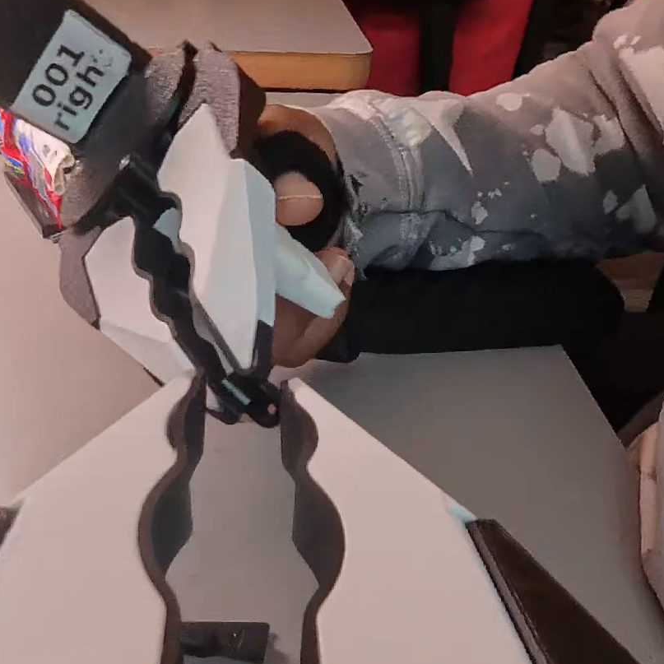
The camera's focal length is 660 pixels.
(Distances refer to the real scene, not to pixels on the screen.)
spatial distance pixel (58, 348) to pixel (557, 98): 11 inches
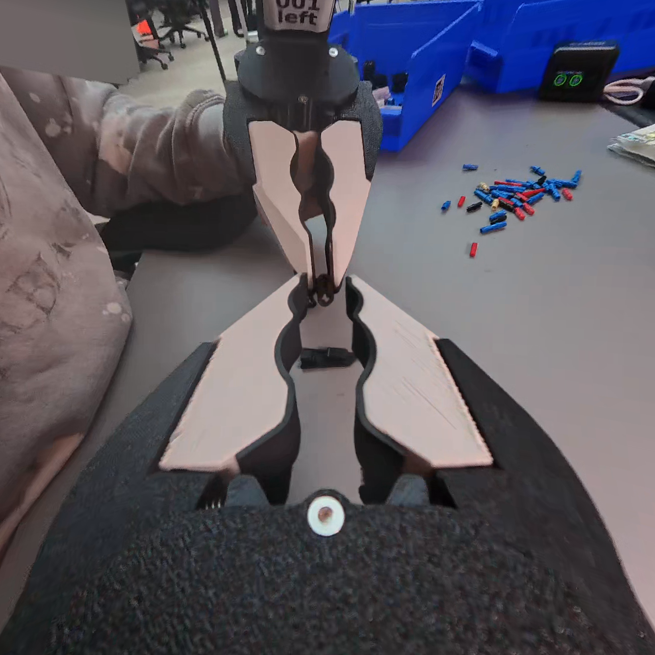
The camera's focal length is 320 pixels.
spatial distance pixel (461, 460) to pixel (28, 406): 9 inches
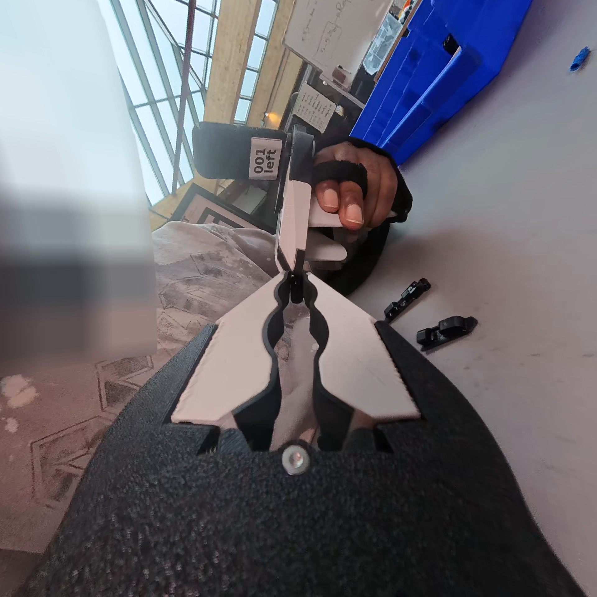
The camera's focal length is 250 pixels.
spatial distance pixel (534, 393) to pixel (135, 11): 278 inches
